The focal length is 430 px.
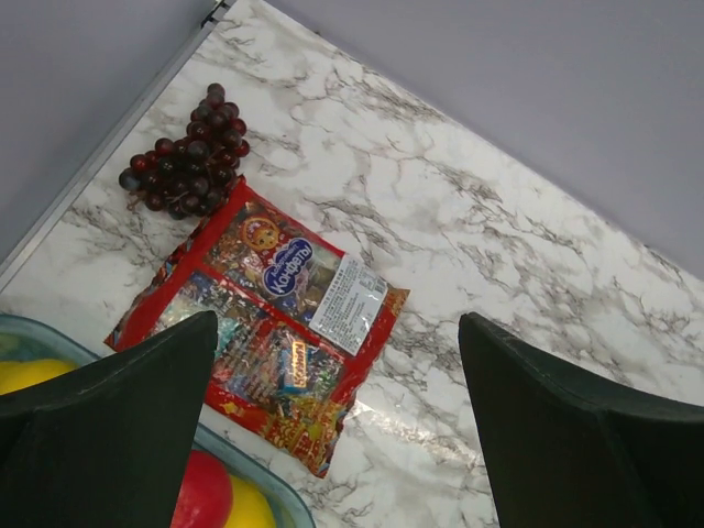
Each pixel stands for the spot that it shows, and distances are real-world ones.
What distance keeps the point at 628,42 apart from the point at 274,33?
0.407 m

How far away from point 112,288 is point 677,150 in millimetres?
649

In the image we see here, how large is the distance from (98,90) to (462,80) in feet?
1.387

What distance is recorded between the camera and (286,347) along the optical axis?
1.395ft

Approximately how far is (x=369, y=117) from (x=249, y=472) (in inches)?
17.25

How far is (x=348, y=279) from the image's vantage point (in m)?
0.455

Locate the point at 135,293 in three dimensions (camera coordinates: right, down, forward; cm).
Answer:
(-22.0, 2.4, 43.0)

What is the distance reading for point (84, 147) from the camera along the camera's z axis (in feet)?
1.478

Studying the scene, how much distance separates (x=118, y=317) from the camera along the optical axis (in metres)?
0.420

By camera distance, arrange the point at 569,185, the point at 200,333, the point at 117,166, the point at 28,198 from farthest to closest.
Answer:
1. the point at 569,185
2. the point at 117,166
3. the point at 28,198
4. the point at 200,333

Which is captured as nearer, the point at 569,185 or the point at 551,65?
the point at 551,65

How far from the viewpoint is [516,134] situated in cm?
59.2

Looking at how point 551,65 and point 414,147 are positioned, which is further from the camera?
point 414,147

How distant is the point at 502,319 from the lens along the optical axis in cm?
55.1

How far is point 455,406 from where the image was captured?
0.504 m

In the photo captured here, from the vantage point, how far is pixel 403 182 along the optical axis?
21.94 inches

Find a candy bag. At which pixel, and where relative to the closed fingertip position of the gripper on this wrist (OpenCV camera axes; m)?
(270,352), offset (-0.077, 0.063, 0.273)

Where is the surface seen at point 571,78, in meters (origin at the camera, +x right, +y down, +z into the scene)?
(0.247, -0.217, 0.486)
